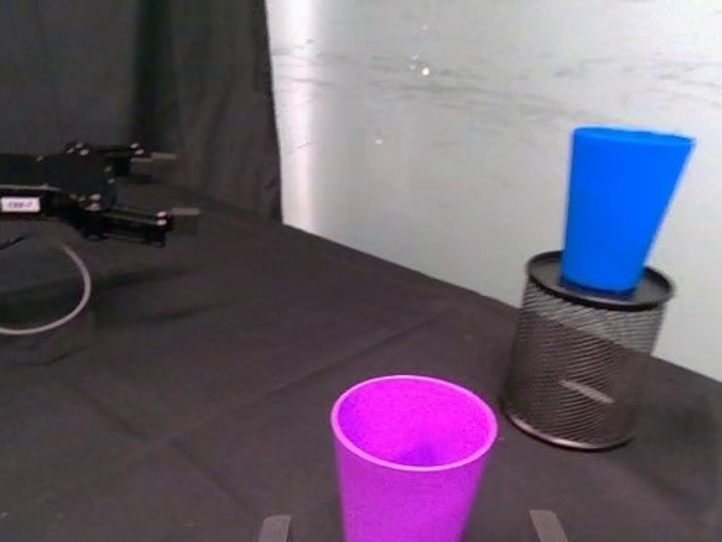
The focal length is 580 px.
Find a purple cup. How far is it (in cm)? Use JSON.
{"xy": [413, 437], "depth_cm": 26.3}
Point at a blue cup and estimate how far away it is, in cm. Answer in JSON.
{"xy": [624, 170], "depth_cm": 29.0}
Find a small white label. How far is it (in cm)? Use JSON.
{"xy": [12, 204], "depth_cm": 37.0}
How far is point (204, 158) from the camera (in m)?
0.96
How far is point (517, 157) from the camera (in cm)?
80.2
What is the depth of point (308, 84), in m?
1.02
